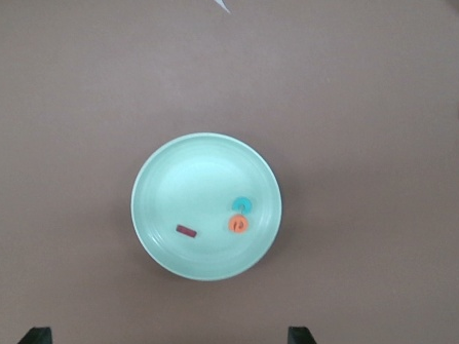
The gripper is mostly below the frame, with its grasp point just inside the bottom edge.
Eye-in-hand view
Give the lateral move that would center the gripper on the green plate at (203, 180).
right: 2.0 centimetres
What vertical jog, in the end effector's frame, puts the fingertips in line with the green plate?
up: 3.6 centimetres
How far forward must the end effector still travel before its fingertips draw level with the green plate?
~37.9 centimetres
